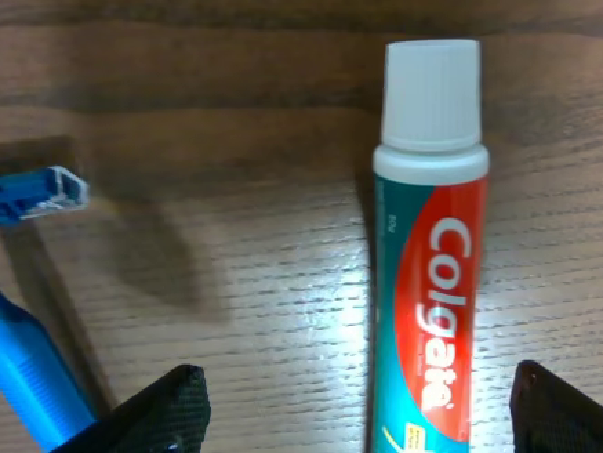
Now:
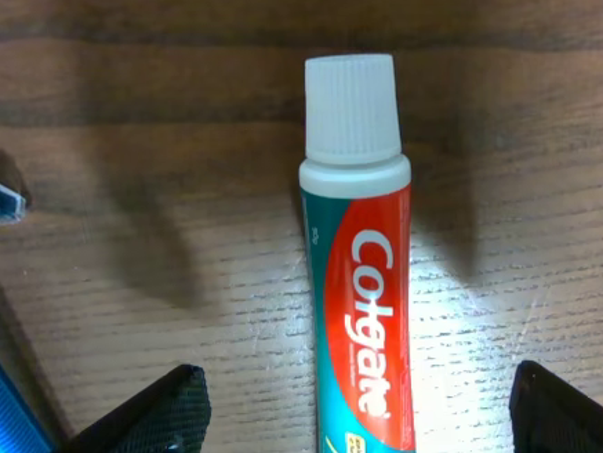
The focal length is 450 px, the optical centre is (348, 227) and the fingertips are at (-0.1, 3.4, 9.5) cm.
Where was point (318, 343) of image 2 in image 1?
[380, 333]
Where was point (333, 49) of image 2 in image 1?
[404, 34]
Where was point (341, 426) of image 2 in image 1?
[402, 416]
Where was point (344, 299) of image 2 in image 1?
[417, 287]
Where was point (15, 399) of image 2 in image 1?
[74, 388]
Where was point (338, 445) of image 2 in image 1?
[397, 435]
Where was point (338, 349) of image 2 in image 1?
[406, 339]
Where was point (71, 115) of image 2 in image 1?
[136, 100]
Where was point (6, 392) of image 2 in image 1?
[66, 381]
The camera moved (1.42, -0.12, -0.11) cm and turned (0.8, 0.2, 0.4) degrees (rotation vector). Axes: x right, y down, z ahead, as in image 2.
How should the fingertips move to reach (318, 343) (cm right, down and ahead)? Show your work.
Same point in image 1: (380, 333)
Lens distortion: small
With the camera's turn undone = (380, 333) rotated by (-0.8, -0.2, -0.4) degrees = (379, 339)
Shift in x = 379 − 318 = 61 px
Pixels from centre = 379 − 348 = 31 px
Depth = (focal length × move right − pixels from centre × move ahead) / shift = (450 × 1.42 − 31 × (-0.11)) / 61 = (639 − (-3.41)) / 61 = 642.41 / 61 = 10.5 cm
Right of the camera = (x − centre x) × depth / focal length = (318 − 348) × 10.5 / 450 = -0.7 cm
Down from the camera = (y − centre y) × depth / focal length = (343 − 227) × 10.5 / 450 = 2.7 cm
Offset = (right, down, depth) − fingertips = (-0.7, 2.7, 10.5) − (-0.1, 3.4, 9.5) = (-0.6, -0.7, 1.0) cm
Would the fingertips close on that exact spot? maybe
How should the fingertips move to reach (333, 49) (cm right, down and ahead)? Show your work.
Same point in image 1: (404, 34)
Lens distortion: small
With the camera's turn undone = (404, 34) rotated by (-0.8, -0.2, -0.4) degrees = (401, 41)
Shift in x = 401 − 333 = 68 px
Pixels from centre = 401 − 348 = 53 px
Depth = (focal length × move right − pixels from centre × move ahead) / shift = (450 × 1.42 − 53 × (-0.11)) / 68 = (639 − (-5.83)) / 68 = 644.83 / 68 = 9.5 cm
Right of the camera = (x − centre x) × depth / focal length = (333 − 348) × 9.5 / 450 = -0.3 cm
Down from the camera = (y − centre y) × depth / focal length = (49 − 227) × 9.5 / 450 = -3.8 cm
Offset = (right, down, depth) − fingertips = (-0.3, -3.8, 9.5) − (-0.1, 3.4, 9.5) = (-0.2, -7.2, 0.0) cm
Would the fingertips close on that exact spot? no
